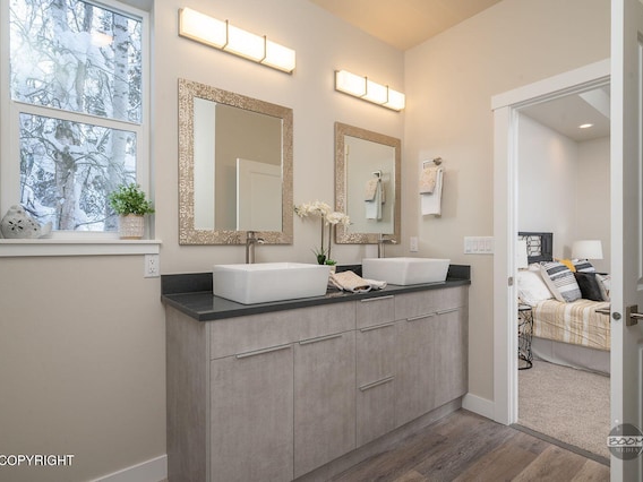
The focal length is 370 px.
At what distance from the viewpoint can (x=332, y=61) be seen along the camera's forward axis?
2.55 metres

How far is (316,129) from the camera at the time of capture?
246 cm

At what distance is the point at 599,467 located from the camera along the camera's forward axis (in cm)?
194

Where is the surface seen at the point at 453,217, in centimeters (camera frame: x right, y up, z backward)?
(96, 17, -271)

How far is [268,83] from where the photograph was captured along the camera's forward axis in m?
2.23

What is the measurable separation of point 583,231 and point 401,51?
14.3 ft

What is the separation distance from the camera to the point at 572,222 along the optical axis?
559 cm

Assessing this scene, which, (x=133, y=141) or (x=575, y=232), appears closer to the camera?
(x=133, y=141)

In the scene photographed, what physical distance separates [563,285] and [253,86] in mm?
3544

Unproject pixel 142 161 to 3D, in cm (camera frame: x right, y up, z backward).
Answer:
(-93, 41, -188)

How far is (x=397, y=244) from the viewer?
2.98 m

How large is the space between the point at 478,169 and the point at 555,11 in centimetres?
98

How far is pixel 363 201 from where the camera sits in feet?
9.06

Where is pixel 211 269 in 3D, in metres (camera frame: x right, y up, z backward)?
(-0.60, -0.16, -1.99)

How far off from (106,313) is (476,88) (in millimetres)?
2646

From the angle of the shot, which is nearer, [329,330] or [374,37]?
[329,330]

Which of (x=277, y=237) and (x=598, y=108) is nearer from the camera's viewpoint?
(x=277, y=237)

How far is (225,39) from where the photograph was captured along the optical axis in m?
1.99

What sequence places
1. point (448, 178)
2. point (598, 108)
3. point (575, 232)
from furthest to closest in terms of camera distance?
1. point (575, 232)
2. point (598, 108)
3. point (448, 178)

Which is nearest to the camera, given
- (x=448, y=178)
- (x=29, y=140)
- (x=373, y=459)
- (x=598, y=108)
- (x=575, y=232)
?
(x=29, y=140)

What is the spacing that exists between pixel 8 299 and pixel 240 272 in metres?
0.93

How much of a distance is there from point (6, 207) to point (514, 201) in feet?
9.01

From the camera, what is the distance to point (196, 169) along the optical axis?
1950mm
